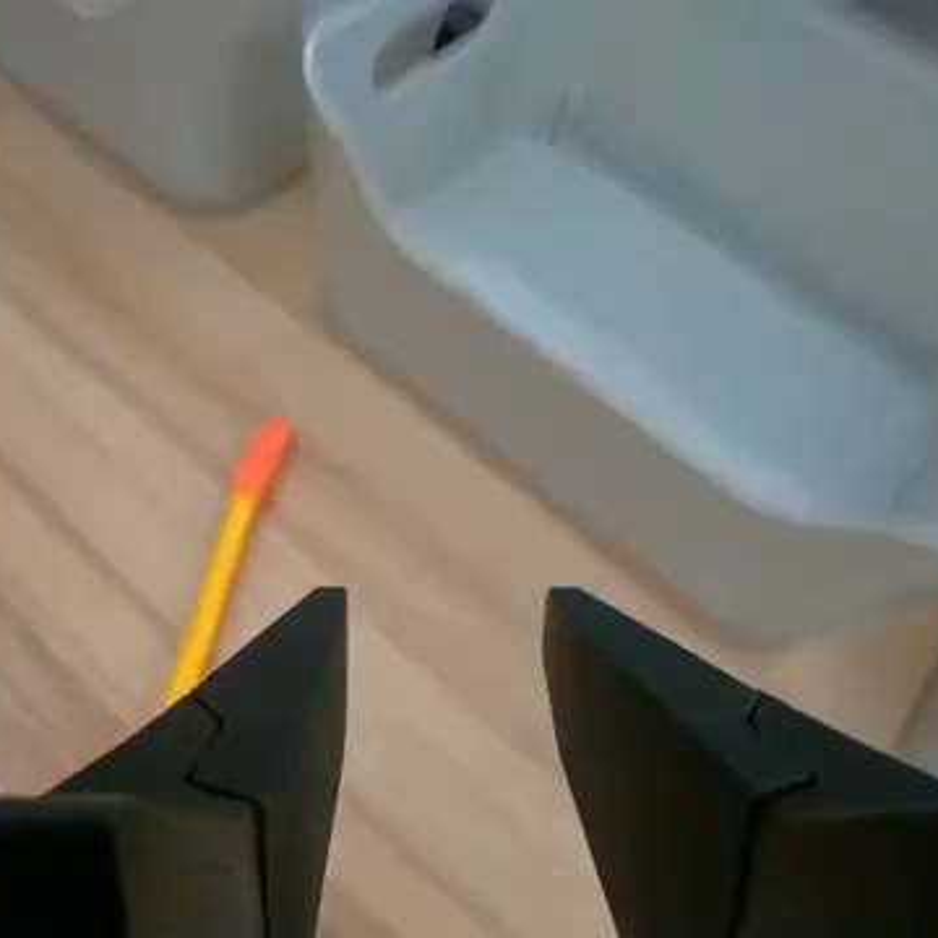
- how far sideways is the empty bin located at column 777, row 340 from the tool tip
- 12.0 centimeters right.
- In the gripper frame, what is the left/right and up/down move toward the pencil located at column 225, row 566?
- 5.0 centimeters left; 4.1 centimeters down.
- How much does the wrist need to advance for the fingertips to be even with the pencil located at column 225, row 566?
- 9.6 centimeters.
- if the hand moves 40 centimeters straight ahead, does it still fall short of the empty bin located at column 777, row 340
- No.
